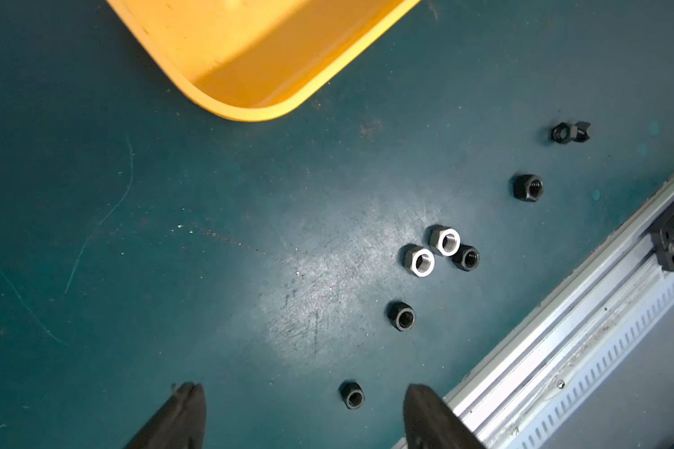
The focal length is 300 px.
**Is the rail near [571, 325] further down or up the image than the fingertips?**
up

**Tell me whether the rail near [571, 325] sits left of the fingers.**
nope

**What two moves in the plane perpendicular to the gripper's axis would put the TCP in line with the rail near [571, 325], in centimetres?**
right by 31.2, down by 16.6

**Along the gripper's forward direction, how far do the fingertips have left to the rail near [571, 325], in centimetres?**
20.7

